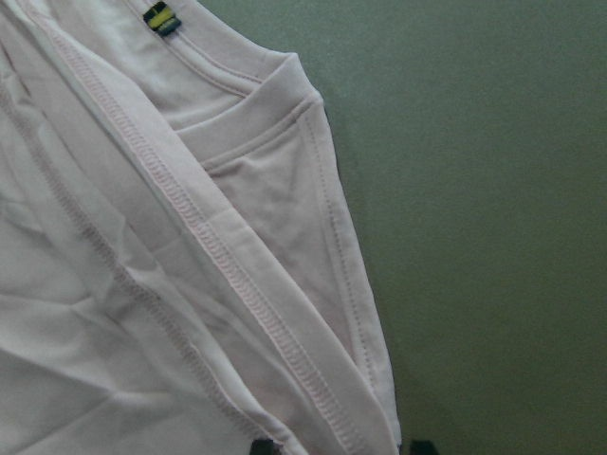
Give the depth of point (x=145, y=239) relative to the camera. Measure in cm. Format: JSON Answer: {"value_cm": 17.9}
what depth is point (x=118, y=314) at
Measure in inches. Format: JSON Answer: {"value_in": 6.9}
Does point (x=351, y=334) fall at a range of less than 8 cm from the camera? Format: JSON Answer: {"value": false}
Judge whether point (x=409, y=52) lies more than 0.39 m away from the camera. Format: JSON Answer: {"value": false}
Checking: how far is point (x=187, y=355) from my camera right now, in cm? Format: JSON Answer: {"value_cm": 16.9}
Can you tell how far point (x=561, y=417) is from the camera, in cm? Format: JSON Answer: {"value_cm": 14.6}
